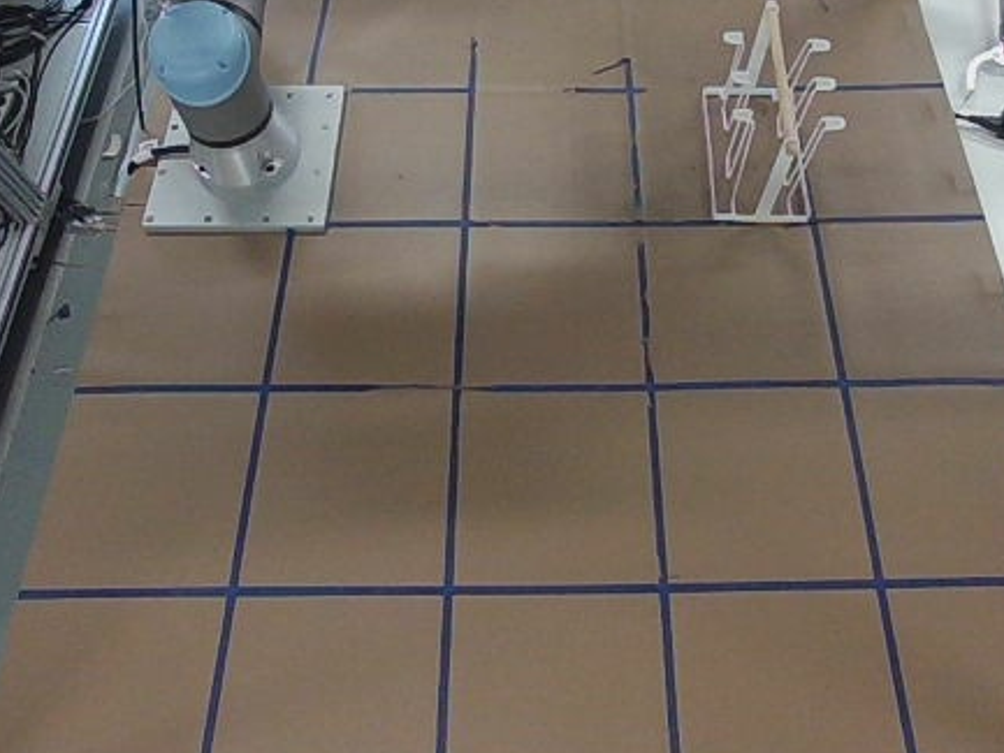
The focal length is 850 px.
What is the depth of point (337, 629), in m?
0.93
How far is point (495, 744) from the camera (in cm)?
87.2
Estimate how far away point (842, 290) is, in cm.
112.7
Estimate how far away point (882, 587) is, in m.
0.94
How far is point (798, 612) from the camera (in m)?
0.93
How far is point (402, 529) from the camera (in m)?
0.98
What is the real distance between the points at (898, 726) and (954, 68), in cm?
101.2
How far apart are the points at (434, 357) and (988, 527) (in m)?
0.68
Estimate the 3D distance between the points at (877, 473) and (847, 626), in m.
0.18
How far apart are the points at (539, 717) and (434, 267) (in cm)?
55.5
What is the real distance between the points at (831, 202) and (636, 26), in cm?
42.6
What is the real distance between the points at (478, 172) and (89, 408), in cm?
58.9
